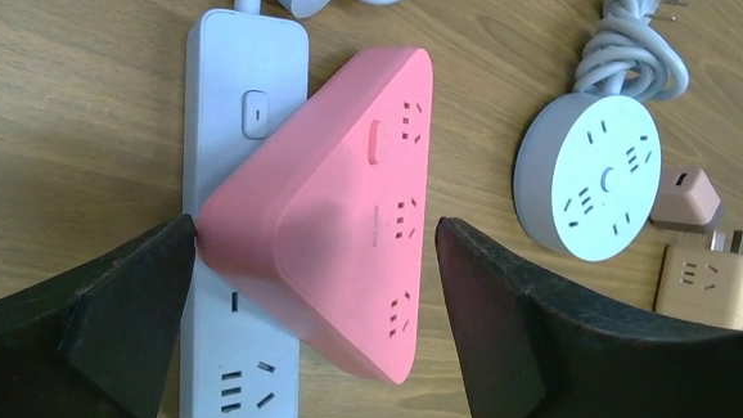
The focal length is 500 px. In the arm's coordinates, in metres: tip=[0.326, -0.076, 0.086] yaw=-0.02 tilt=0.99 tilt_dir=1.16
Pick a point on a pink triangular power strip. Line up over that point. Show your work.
Pink triangular power strip: at (345, 216)
Spot straight below the gripper: (307, 224)
Gap right in the picture ≈ 0.020 m
Gap up in the picture ≈ 0.000 m
Picture right, in the arm's axes = (cos(yaw), sin(yaw)) = (cos(-0.02), sin(-0.02)) = (1.000, -0.020)
Picture up, in the arm's axes = (-sin(yaw), cos(yaw)) = (0.020, 1.000)
Move = gap right × picture right + gap up × picture up = 0.020 × (1.000, -0.020) + 0.000 × (0.020, 1.000) = (0.020, 0.000) m
Goal = tip + move = (0.326, -0.076) + (0.020, 0.000) = (0.346, -0.076) m
Length of the move = √(0.020² + 0.000²) = 0.02000 m
Already lined up (within 0.02 m)? 0.02000 ≥ 0.02, so no
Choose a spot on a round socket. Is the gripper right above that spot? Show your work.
Round socket: at (589, 178)
Spot straight below the gripper: (307, 224)
Gap right in the picture ≈ 0.201 m
Gap up in the picture ≈ 0.010 m
Picture right, in the arm's axes = (cos(yaw), sin(yaw)) = (cos(-0.02), sin(-0.02)) = (1.000, -0.020)
Picture up, in the arm's axes = (-sin(yaw), cos(yaw)) = (0.020, 1.000)
Move = gap right × picture right + gap up × picture up = 0.201 × (1.000, -0.020) + 0.010 × (0.020, 1.000) = (0.201, 0.006) m
Goal = tip + move = (0.326, -0.076) + (0.201, 0.006) = (0.527, -0.070) m
Length of the move = √(0.201² + 0.006²) = 0.201 m
Lined up (within 0.02 m)? 0.201 ≥ 0.02, so no
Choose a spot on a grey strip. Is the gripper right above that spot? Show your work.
Grey strip: at (247, 351)
Spot straight below the gripper: (307, 224)
Gap right in the picture ≈ -0.004 m
Gap up in the picture ≈ -0.052 m
Picture right, in the arm's axes = (cos(yaw), sin(yaw)) = (cos(-0.02), sin(-0.02)) = (1.000, -0.020)
Picture up, in the arm's axes = (-sin(yaw), cos(yaw)) = (0.020, 1.000)
Move = gap right × picture right + gap up × picture up = -0.004 × (1.000, -0.020) + (-0.052) × (0.020, 1.000) = (-0.005, -0.052) m
Goal = tip + move = (0.326, -0.076) + (-0.005, -0.052) = (0.321, -0.128) m
Length of the move = √((-0.005)² + (-0.052)²) = 0.052 m
Lined up (within 0.02 m)? 0.052 ≥ 0.02, so no
